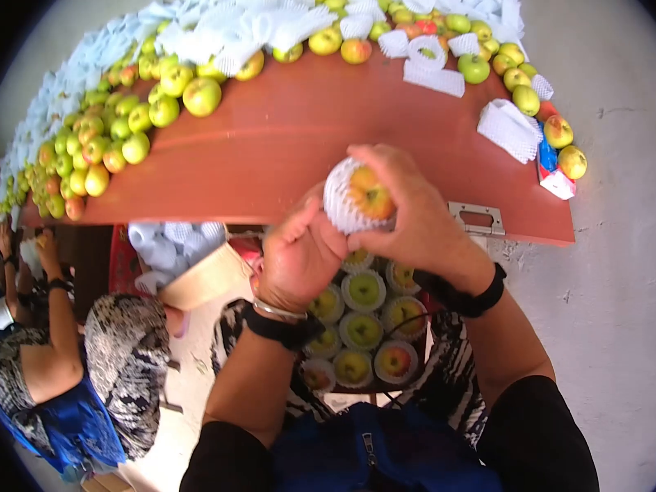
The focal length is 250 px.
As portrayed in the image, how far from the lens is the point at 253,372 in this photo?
0.759ft

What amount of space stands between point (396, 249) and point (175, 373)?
0.907 metres

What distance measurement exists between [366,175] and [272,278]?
0.418ft

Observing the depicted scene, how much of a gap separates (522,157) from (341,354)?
0.515m

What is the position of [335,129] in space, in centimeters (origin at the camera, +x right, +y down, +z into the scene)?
(1.0, -20.7, 41.4)

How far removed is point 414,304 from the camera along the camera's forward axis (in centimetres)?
45.4

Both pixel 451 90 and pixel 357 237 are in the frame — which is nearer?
pixel 357 237

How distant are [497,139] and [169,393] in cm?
122.5

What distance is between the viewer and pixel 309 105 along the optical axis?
0.416 meters

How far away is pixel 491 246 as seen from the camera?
28.47 inches

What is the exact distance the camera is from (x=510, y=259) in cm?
60.6

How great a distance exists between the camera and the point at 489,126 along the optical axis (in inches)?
13.18

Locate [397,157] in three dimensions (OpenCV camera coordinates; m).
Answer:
(0.062, -0.081, 0.214)

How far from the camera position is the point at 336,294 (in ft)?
1.544

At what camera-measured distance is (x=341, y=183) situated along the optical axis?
22.3 cm

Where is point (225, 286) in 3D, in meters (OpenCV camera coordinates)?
(-0.272, 0.104, 0.623)

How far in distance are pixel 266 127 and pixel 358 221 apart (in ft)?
1.020

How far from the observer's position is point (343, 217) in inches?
8.96

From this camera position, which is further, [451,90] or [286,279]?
[451,90]

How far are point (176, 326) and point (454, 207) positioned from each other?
82.1 centimetres
